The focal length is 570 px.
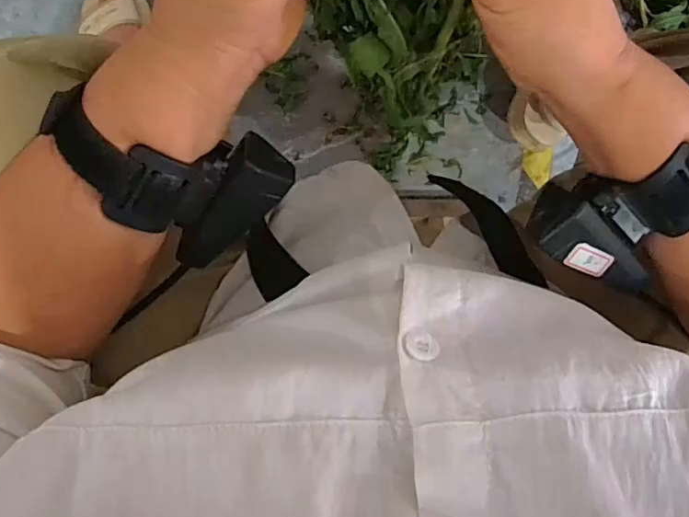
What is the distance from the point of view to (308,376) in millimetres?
192

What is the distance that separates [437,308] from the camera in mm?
213

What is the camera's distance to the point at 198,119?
0.692 feet

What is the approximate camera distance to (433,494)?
17.1 centimetres

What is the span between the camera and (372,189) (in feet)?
1.286

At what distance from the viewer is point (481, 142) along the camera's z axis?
742mm

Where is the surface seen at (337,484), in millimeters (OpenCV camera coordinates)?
(-1, 74, 172)

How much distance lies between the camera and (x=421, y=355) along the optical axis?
195mm

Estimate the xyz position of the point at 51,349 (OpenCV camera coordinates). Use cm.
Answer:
(-14.3, 5.1, 25.3)

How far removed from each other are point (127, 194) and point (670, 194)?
229 millimetres

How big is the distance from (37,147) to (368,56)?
156 millimetres

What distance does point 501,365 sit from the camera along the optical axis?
188mm

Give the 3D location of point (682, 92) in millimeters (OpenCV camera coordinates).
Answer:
(146, -63, 201)

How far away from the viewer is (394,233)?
1.139ft
